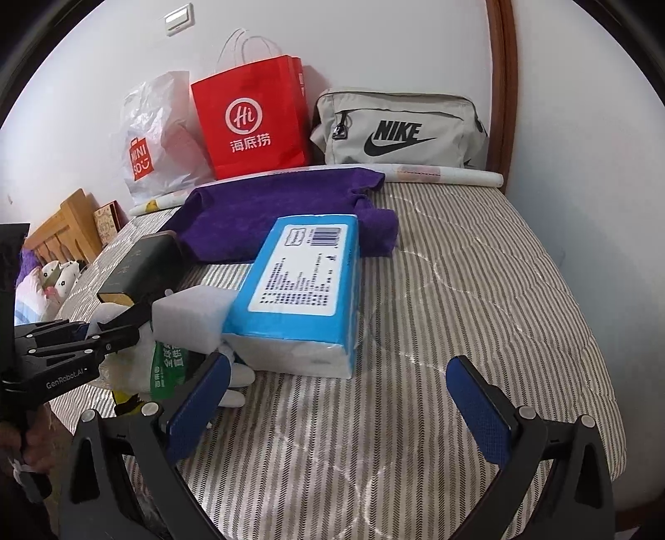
The striped bedcover located at (x=457, y=291) is how far from the camera? Reply in plain English.
The camera depth at the striped bedcover located at (x=457, y=291) is 253 millimetres.
How far does the camera sit from the spot at (x=263, y=209)? Reply in plain English.
From the viewpoint of this photo, the spot at (x=263, y=209) is 407 millimetres away.
depth of the spot at (x=209, y=301)
Reply in plain English.
The distance from the camera to the spot at (x=209, y=301) is 176 millimetres.
Find the depth of the spot at (x=435, y=413). Reply in plain English.
In camera coordinates, the spot at (x=435, y=413) has a depth of 166 millimetres.
Estimate the camera's range to the spot at (x=528, y=399). Reply in plain English.
Relative to the camera, the spot at (x=528, y=399) sits at a depth of 156 millimetres.
Which is at less depth: the spot at (x=540, y=269) or the spot at (x=544, y=344)? Reply in plain English.
Of the two, the spot at (x=540, y=269) and the spot at (x=544, y=344), the one nearest the camera is the spot at (x=544, y=344).
Depth reading at the spot at (x=350, y=161)? Reply in plain English.
Measured from the camera, the spot at (x=350, y=161) is 463 millimetres away.
